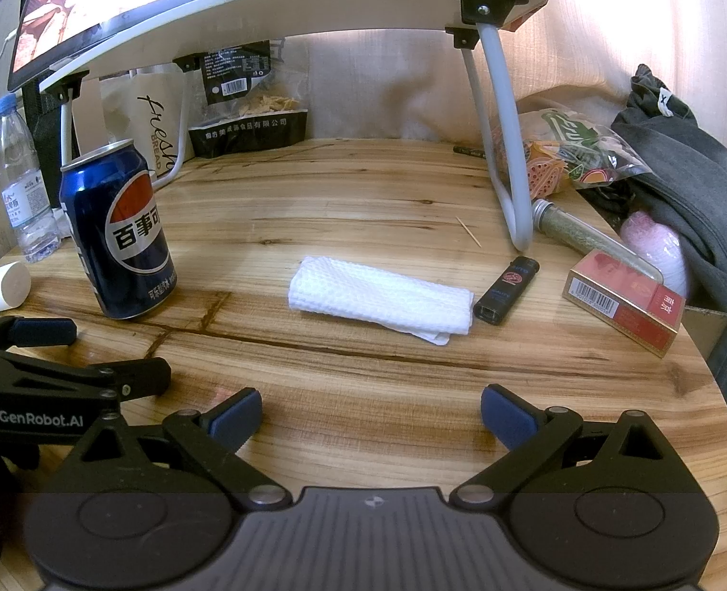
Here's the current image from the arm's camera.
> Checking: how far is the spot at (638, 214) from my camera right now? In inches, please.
15.8 inches
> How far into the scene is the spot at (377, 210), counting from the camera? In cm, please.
34.0 centimeters
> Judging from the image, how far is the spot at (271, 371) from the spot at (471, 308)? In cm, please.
11.4 centimeters
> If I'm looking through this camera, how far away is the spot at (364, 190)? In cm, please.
39.2 centimeters
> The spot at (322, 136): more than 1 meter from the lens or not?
Nope
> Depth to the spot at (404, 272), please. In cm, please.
24.7 centimeters
